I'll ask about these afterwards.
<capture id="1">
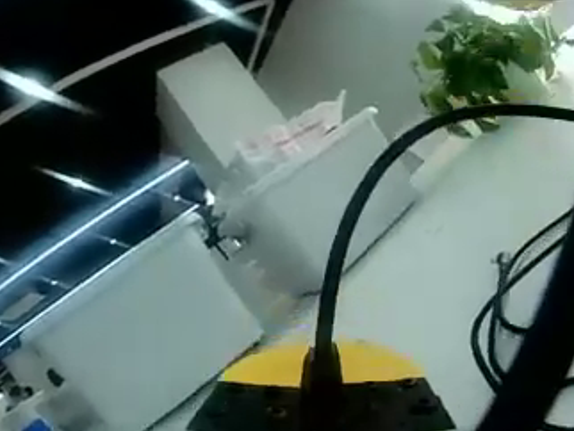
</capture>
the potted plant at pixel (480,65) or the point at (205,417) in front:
the point at (205,417)
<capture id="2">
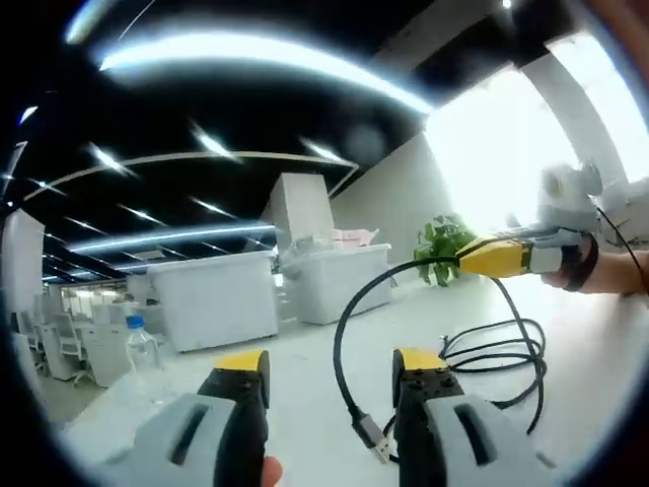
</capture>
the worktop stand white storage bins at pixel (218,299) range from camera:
55.5 cm
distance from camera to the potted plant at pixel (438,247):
87.5 cm
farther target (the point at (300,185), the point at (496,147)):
the point at (300,185)
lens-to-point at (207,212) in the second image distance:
391.1 cm
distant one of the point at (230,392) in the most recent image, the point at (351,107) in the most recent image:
the point at (351,107) in the most recent image
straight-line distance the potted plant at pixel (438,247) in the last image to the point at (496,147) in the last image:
195.0 cm
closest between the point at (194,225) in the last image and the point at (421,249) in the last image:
the point at (421,249) in the last image
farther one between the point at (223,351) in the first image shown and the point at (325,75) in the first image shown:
the point at (325,75) in the first image shown
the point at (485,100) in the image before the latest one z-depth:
80.2 cm
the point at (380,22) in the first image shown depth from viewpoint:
263.9 cm
